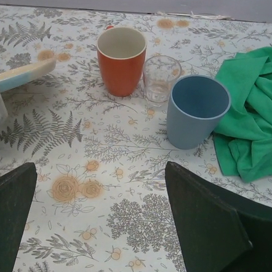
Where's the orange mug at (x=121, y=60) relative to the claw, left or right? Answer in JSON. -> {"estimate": "right"}
